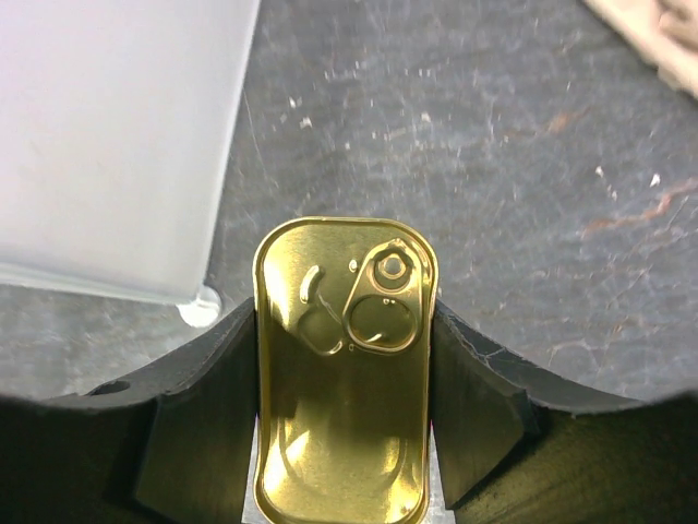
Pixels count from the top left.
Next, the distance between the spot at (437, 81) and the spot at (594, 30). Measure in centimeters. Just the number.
16
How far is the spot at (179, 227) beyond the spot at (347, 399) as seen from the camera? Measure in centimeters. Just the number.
19
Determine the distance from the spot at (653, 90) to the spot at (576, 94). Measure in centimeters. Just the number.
7
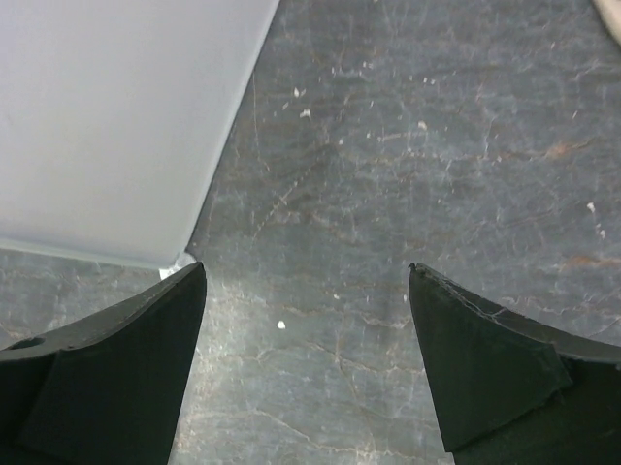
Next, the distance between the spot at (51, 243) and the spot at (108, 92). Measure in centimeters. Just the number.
9
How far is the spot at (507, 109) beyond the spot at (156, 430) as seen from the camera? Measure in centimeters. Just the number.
25
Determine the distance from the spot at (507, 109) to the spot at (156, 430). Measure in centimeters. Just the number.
37
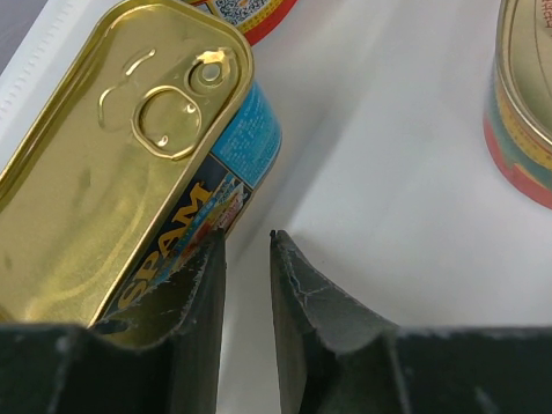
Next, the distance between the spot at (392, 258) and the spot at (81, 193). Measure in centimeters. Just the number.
9
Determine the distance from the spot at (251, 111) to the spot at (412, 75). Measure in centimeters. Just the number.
6
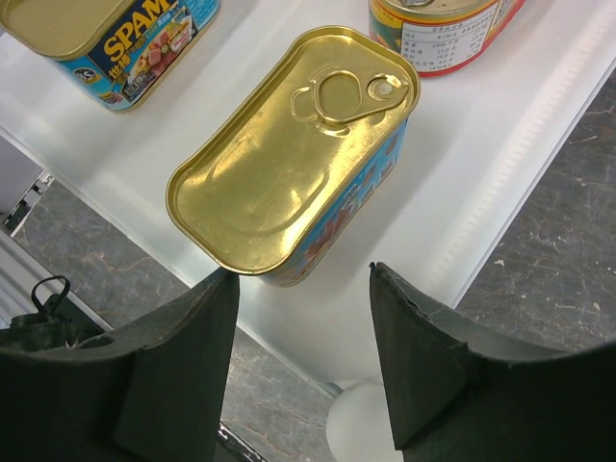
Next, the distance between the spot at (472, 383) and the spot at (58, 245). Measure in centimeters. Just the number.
63
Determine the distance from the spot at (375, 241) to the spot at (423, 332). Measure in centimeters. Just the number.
9
